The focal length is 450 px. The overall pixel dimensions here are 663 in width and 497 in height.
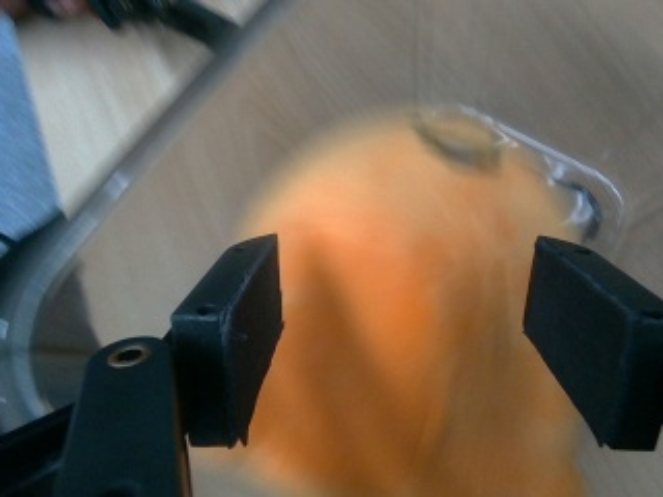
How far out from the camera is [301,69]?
28.8 cm

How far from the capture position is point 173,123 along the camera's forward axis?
0.29 meters

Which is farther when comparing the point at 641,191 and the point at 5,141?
the point at 5,141

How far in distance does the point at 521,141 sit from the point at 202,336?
232 millimetres

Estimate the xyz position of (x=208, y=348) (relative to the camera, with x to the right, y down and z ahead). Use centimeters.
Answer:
(-2.0, 1.6, 7.3)

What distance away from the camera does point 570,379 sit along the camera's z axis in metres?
0.09

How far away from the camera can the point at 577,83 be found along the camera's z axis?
0.26m

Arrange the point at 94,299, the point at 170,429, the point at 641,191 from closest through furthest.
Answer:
1. the point at 170,429
2. the point at 641,191
3. the point at 94,299

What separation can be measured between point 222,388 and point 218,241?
0.618 feet

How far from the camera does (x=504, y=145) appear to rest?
25.0cm

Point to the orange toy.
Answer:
[409, 311]

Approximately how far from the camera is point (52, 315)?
256 mm

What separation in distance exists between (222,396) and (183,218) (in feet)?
0.67

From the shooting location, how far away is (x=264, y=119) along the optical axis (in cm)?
27.9

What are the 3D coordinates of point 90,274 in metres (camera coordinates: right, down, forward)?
(-0.134, 0.014, 0.260)

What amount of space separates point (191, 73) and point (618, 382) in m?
0.30

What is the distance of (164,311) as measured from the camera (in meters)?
0.25

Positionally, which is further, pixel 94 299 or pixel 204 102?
pixel 204 102
